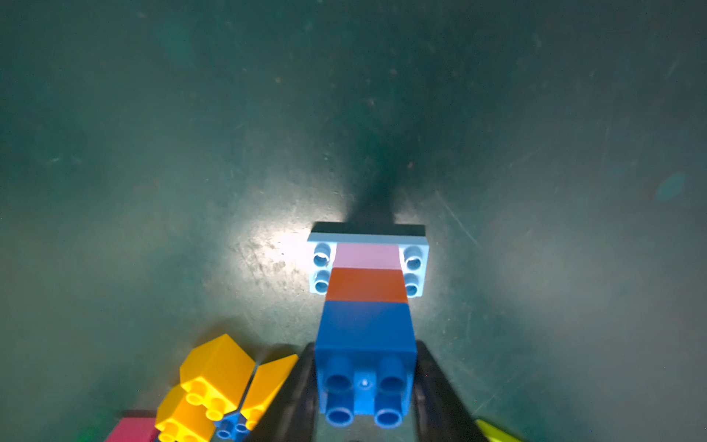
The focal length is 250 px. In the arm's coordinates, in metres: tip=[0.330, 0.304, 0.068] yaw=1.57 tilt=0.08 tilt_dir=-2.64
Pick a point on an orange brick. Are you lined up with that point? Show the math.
Orange brick: pixel (354, 284)
Spot straight below the gripper: (357, 359)
Error right in the picture ≈ -0.002 m
Error up in the picture ≈ 0.021 m
Picture right, in the arm's axes = (cos(yaw), sin(yaw)) = (cos(1.57), sin(1.57)) = (0.001, 1.000)
Picture up, in the arm's axes = (-sin(yaw), cos(yaw)) = (-1.000, 0.001)
Move = error right × picture right + error up × picture up = -0.002 × (0.001, 1.000) + 0.021 × (-1.000, 0.001) = (-0.021, -0.002) m
Goal = tip + move = (0.330, 0.304) + (-0.021, -0.002) = (0.309, 0.302) m
Distance to move = √((-0.021)² + (-0.002)²) = 0.021 m
Lined up (within 0.02 m)? 0.021 ≥ 0.02, so no
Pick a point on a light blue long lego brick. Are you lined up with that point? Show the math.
Light blue long lego brick: pixel (413, 246)
Spot straight below the gripper: (357, 359)
Error right in the picture ≈ 0.027 m
Error up in the picture ≈ 0.022 m
Picture right, in the arm's axes = (cos(yaw), sin(yaw)) = (cos(1.57), sin(1.57)) = (0.001, 1.000)
Picture up, in the arm's axes = (-sin(yaw), cos(yaw)) = (-1.000, 0.001)
Move = error right × picture right + error up × picture up = 0.027 × (0.001, 1.000) + 0.022 × (-1.000, 0.001) = (-0.022, 0.027) m
Goal = tip + move = (0.330, 0.304) + (-0.022, 0.027) = (0.308, 0.331) m
Distance to move = √((-0.022)² + 0.027²) = 0.035 m
Lined up (within 0.02 m)? 0.035 ≥ 0.02, so no
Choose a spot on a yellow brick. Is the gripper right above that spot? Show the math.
Yellow brick: pixel (217, 367)
Spot straight below the gripper: (357, 359)
Error right in the picture ≈ -0.089 m
Error up in the picture ≈ -0.056 m
Picture right, in the arm's axes = (cos(yaw), sin(yaw)) = (cos(1.57), sin(1.57)) = (0.001, 1.000)
Picture up, in the arm's axes = (-sin(yaw), cos(yaw)) = (-1.000, 0.001)
Move = error right × picture right + error up × picture up = -0.089 × (0.001, 1.000) + (-0.056) × (-1.000, 0.001) = (0.056, -0.089) m
Goal = tip + move = (0.330, 0.304) + (0.056, -0.089) = (0.386, 0.215) m
Distance to move = √(0.056² + (-0.089)²) = 0.105 m
Lined up (within 0.02 m)? 0.105 ≥ 0.02, so no
